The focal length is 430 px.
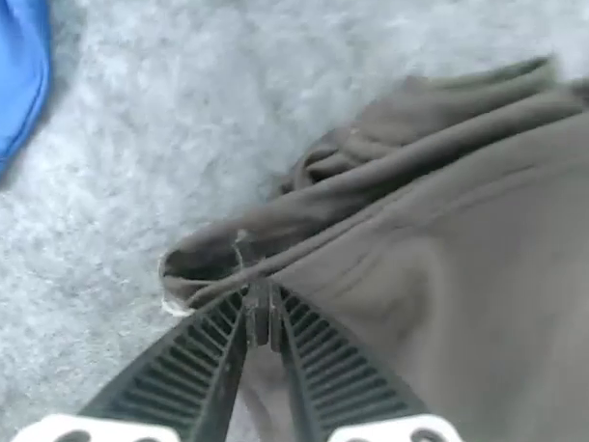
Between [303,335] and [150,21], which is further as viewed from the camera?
[150,21]

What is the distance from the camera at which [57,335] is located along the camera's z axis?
0.16m

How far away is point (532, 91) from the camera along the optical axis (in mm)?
144

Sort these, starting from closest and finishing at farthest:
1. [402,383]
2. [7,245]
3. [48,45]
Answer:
[402,383] → [48,45] → [7,245]

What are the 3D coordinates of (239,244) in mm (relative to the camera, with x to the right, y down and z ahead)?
(-19, 8, 148)

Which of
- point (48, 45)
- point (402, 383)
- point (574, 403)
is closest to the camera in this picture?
point (402, 383)

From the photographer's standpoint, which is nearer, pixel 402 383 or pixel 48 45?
pixel 402 383

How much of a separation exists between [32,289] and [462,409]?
166 millimetres

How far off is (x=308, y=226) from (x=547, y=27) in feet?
0.35

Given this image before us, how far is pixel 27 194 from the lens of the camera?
149mm

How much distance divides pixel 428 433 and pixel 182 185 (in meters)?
0.11

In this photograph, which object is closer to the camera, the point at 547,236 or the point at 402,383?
the point at 402,383

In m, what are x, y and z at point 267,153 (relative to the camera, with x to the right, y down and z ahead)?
(-0.009, -0.023, 0.152)

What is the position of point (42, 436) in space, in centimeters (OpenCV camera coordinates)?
(-4.0, 3.4, 6.9)

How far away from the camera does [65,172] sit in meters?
0.15

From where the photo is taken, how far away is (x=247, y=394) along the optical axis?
0.15m

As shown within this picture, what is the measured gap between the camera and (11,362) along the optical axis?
0.533 ft

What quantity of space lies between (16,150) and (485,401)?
0.19 metres

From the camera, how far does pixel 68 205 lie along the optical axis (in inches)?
5.96

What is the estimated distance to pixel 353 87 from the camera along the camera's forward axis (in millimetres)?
149

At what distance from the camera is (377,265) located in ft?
0.50

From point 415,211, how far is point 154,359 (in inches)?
3.66

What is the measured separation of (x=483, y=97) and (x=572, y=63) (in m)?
0.04
